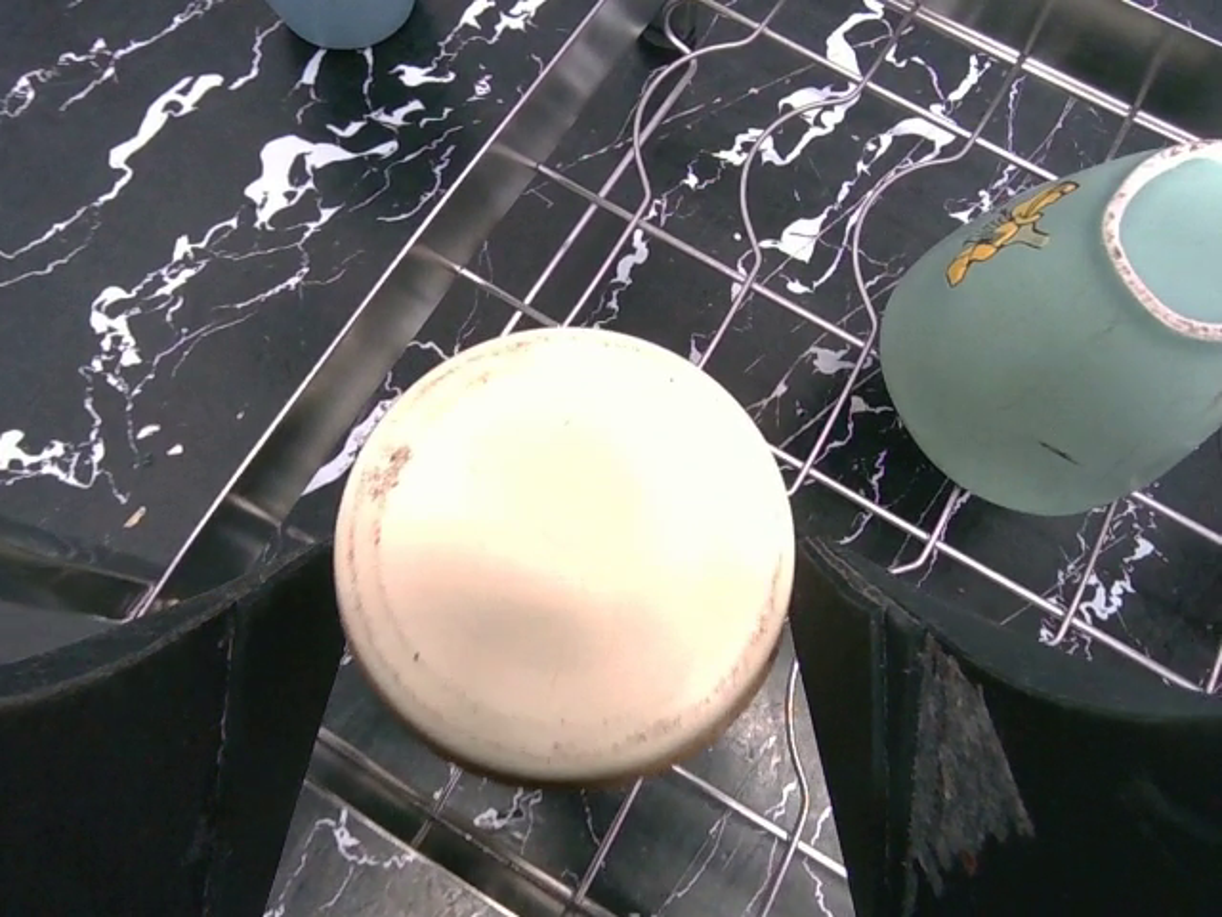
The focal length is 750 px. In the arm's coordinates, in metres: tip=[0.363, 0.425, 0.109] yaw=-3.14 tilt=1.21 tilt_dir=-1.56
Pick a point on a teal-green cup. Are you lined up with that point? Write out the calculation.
Teal-green cup: pixel (1051, 339)
Where the gripper would land if lowered vertically: (571, 550)
Error right in the image: about 0.101 m
Error up in the image: about 0.044 m
Image right, in the arm's axes = (cos(yaw), sin(yaw)) = (cos(-3.14), sin(-3.14)) = (-1.000, -0.002)
Image up, in the arm's axes = (-sin(yaw), cos(yaw)) = (0.002, -1.000)
Move = error right * image right + error up * image up = 0.101 * (-1.000, -0.002) + 0.044 * (0.002, -1.000) = (-0.101, -0.044) m
Goal = tip + move = (0.363, 0.425) + (-0.101, -0.044) = (0.262, 0.381) m
Distance to move = sqrt((-0.101)^2 + (-0.044)^2) = 0.110 m
Lined up (within 0.02 m)? 0.110 >= 0.02, so no
